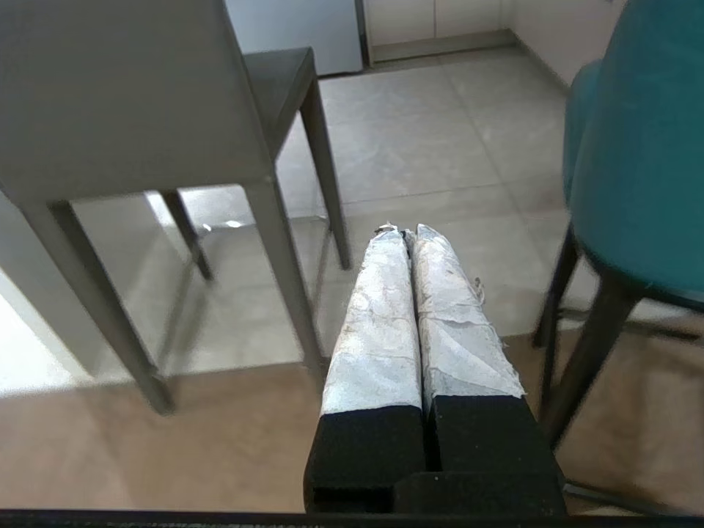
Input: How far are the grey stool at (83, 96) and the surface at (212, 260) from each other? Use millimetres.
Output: 853
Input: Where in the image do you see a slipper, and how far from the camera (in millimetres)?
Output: no slipper visible
